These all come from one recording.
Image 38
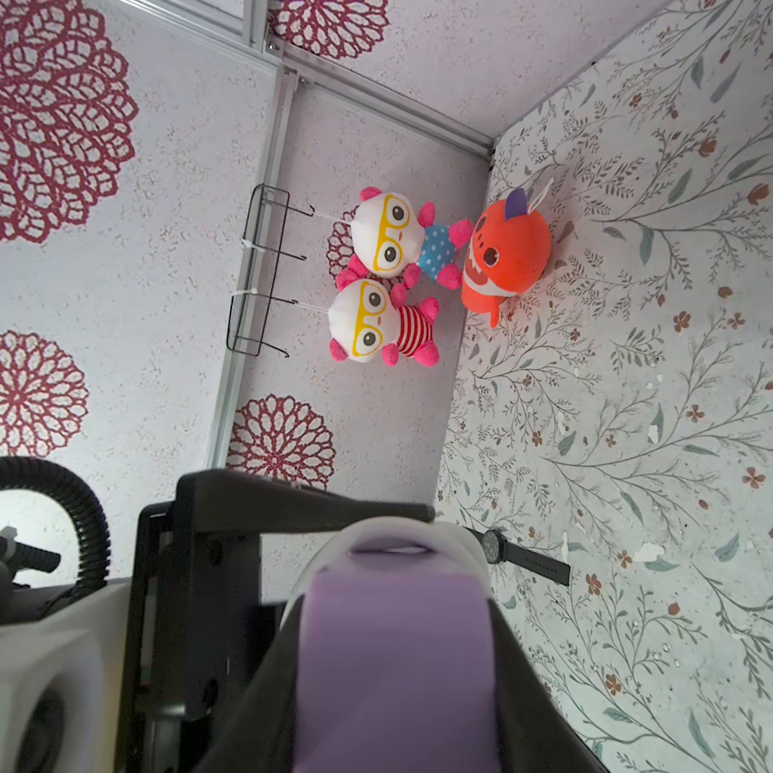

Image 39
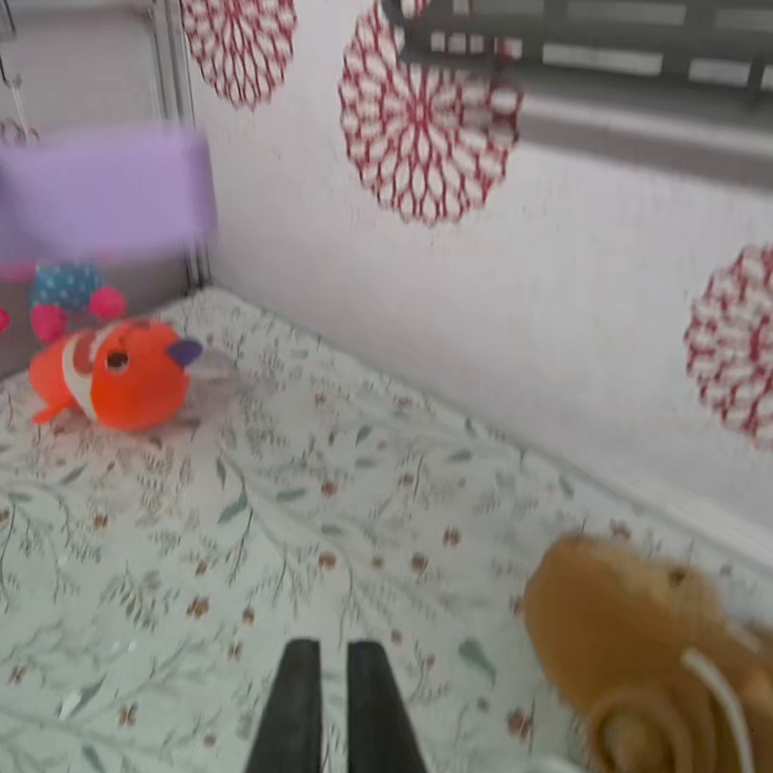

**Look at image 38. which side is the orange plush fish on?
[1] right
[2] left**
1

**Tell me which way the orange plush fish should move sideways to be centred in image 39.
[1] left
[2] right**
2

